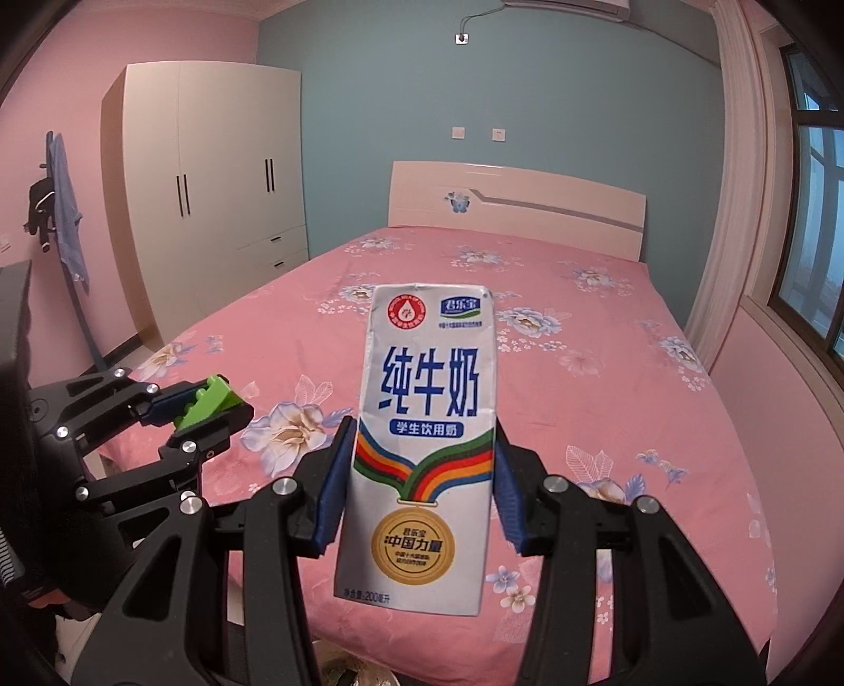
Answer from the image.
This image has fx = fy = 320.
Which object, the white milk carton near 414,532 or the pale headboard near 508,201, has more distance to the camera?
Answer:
the pale headboard
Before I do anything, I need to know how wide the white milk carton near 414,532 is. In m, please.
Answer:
0.045 m
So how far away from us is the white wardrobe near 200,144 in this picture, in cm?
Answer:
141.1 cm
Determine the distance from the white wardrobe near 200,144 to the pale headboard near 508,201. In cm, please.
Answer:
206.5 cm
